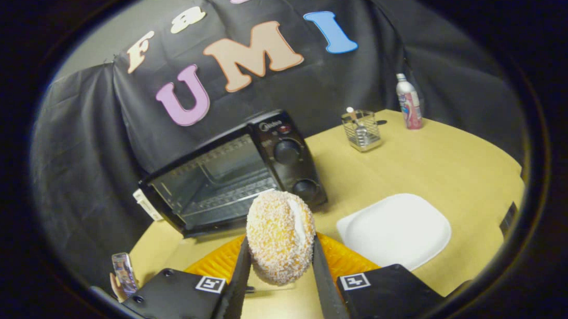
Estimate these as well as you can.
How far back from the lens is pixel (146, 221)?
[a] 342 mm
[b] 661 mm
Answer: b
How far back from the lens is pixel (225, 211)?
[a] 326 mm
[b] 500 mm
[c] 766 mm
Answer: a
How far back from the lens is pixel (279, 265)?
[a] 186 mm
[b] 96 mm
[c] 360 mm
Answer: b
